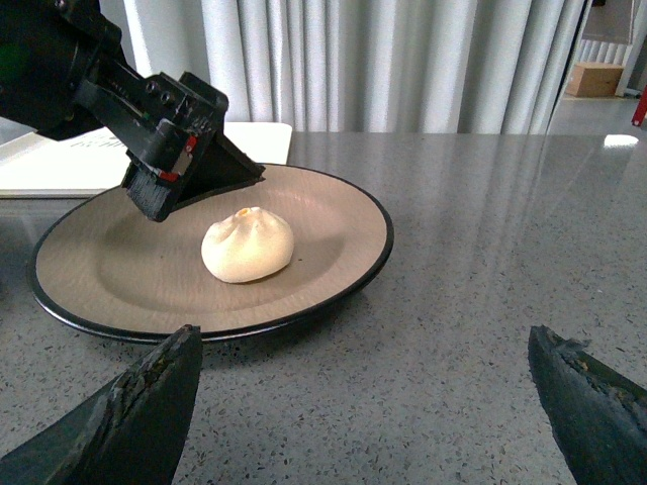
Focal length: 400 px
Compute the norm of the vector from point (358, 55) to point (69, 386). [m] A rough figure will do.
0.58 m
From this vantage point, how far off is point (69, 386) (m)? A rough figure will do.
0.21 m
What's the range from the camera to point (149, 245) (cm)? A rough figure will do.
28 cm
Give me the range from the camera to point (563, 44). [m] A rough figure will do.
0.59 m
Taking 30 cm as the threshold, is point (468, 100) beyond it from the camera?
yes
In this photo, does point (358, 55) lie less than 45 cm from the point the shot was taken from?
no
